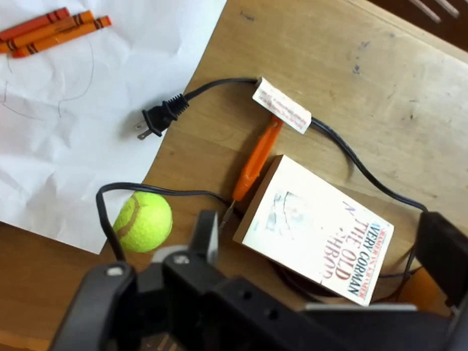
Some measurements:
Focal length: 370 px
Query: If a laser pointer's dot moved from the tennis ball to the orange handle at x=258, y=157 on a screen displaying this picture, would it travel left or right?
Result: right
Query: In Hebrew reading order, which of the orange handle or the tennis ball would be read first?
Result: the orange handle
Query: Taking image rows numbered from the bottom, is the row of the tennis ball minus the row of the orange handle negative or positive?
Result: negative
